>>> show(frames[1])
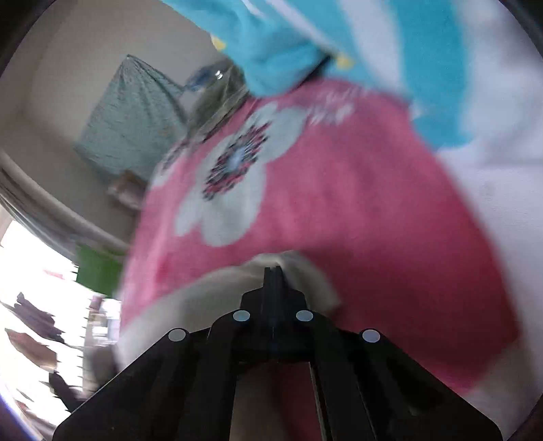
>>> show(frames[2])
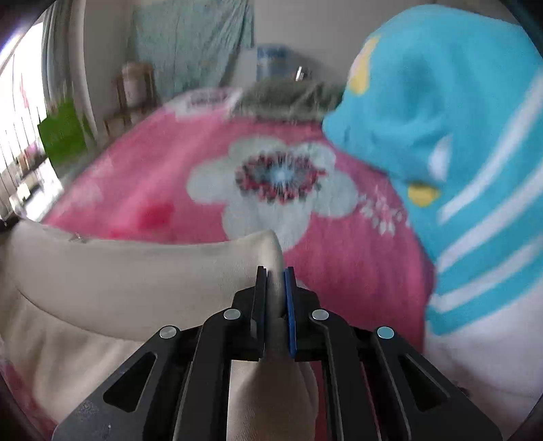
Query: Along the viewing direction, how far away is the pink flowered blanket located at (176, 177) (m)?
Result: ~0.251 metres
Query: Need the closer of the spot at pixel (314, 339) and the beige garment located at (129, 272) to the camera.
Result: the spot at pixel (314, 339)
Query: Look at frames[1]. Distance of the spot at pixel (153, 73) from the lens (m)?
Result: ~1.118 metres
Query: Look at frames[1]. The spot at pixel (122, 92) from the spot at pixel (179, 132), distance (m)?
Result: ~0.641 metres
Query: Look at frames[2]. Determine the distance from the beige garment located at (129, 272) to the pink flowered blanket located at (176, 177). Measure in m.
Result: ~0.149 metres
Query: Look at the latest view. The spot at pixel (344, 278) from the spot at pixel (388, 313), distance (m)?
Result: ~0.050 metres
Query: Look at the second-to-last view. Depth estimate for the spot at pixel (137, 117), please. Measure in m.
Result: ~1.327 metres
